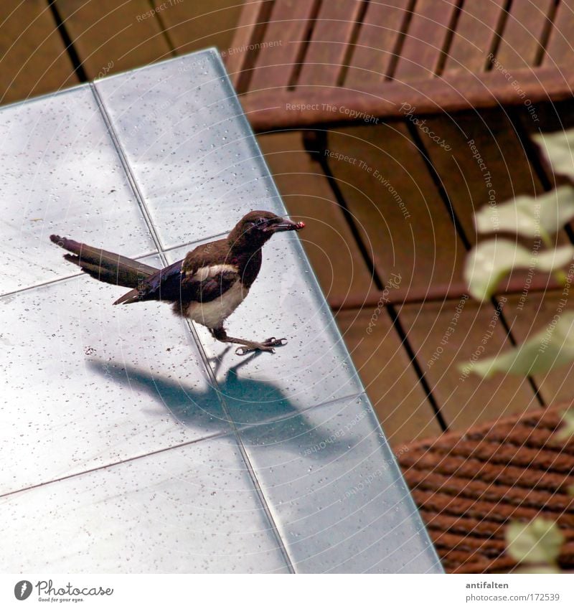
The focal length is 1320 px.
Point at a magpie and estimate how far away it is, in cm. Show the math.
Pixel: (194, 275)
Edge pixels: (64, 256), (256, 275)
Size in pixels = sqrt((256 - 64)^2 + (275 - 256)^2) = 193 px
Real size: about 25.0 cm
Depth = focal length * real size / size in pixels = 1320 * 25.0 / 193 = 171.0 cm
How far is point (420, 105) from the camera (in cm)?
220.9
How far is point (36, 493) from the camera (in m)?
1.64
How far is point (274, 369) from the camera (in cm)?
173.6
